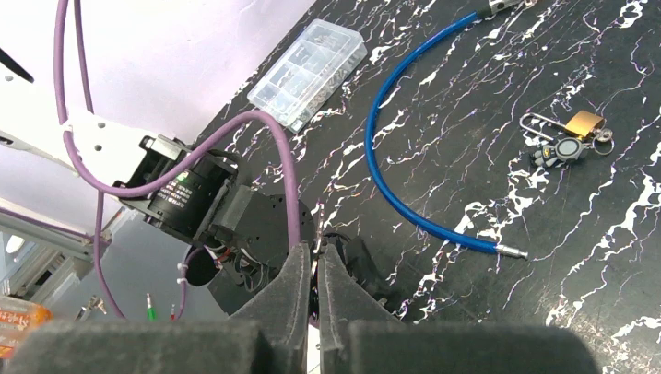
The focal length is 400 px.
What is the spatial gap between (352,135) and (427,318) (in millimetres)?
305

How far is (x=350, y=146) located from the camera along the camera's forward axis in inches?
24.69

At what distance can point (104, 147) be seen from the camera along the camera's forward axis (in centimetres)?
33.1

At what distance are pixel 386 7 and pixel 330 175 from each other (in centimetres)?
34.9

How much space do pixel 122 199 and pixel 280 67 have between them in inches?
19.13

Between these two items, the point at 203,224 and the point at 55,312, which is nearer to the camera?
the point at 203,224

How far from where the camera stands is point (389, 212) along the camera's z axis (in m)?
0.54

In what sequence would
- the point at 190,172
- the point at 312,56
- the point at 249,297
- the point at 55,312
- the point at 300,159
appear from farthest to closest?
the point at 55,312 → the point at 312,56 → the point at 300,159 → the point at 249,297 → the point at 190,172

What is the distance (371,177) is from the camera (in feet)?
1.90

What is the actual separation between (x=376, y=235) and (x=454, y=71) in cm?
27.4

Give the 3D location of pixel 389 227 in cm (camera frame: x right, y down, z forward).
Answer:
(7.8, 5.3, 52.9)

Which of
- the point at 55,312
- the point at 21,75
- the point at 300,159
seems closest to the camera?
the point at 21,75

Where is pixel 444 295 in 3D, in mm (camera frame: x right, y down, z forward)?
(130, 124, 454)

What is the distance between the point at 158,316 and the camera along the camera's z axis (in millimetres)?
649

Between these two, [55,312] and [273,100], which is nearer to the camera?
[273,100]

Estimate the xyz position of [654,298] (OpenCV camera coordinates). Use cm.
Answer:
(29.6, 10.3, 36.6)

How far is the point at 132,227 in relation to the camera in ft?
2.64

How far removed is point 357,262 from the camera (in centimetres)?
40.4

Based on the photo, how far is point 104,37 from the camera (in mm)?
698

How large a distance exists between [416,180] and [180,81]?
1.783 ft

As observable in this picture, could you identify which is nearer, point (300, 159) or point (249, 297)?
point (249, 297)

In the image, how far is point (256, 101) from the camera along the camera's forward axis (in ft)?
2.40

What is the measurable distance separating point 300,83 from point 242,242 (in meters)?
0.45
